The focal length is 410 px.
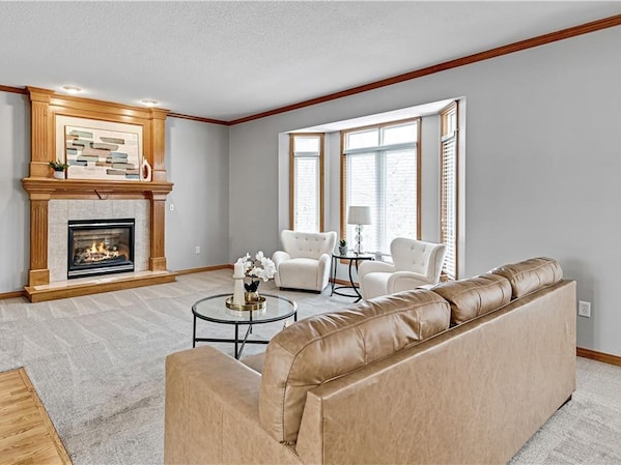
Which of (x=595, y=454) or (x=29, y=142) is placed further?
(x=29, y=142)

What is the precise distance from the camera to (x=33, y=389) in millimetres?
2732

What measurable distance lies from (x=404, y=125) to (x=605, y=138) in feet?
8.77

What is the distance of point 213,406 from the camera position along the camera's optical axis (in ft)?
4.47

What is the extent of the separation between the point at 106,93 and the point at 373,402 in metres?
5.79

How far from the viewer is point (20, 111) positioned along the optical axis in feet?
17.6

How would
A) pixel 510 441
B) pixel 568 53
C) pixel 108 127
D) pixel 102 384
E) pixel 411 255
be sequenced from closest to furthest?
1. pixel 510 441
2. pixel 102 384
3. pixel 568 53
4. pixel 411 255
5. pixel 108 127

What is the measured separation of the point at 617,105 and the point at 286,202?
4.51m

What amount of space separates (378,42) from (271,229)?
12.2ft

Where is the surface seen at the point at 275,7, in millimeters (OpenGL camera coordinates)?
(-261, 1671, -3043)

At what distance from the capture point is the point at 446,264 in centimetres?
494

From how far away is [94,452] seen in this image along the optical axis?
2.05 metres

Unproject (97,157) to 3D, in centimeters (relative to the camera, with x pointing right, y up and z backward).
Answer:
(-310, 109, -600)

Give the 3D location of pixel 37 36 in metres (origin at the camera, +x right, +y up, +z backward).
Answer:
(-2.40, 1.73, -3.63)

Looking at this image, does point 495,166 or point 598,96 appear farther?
point 495,166

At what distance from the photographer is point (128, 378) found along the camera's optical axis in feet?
9.55

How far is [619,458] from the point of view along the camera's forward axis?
6.63ft

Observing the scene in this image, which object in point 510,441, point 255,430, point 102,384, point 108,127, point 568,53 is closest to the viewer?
point 255,430

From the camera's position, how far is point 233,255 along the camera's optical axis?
7.55 m

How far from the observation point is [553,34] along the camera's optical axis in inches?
137

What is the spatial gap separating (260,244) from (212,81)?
2906mm

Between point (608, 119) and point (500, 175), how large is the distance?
928 millimetres

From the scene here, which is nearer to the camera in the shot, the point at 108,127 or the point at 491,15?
the point at 491,15
